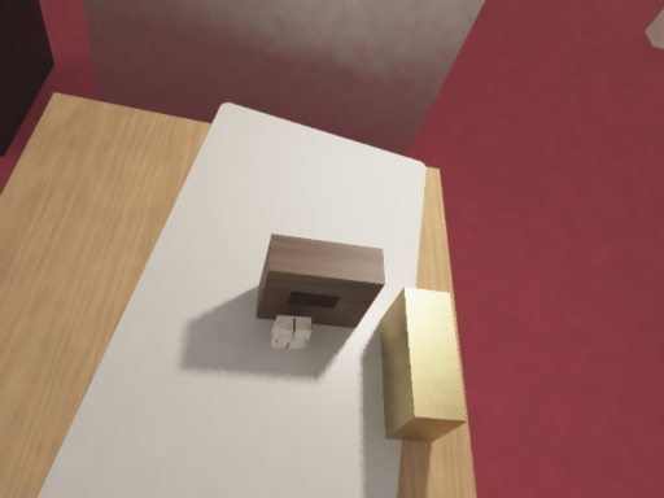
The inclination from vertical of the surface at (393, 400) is 0°.
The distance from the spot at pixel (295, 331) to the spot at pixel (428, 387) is 16.5 cm.
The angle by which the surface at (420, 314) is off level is 0°.
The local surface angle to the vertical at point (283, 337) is 0°.
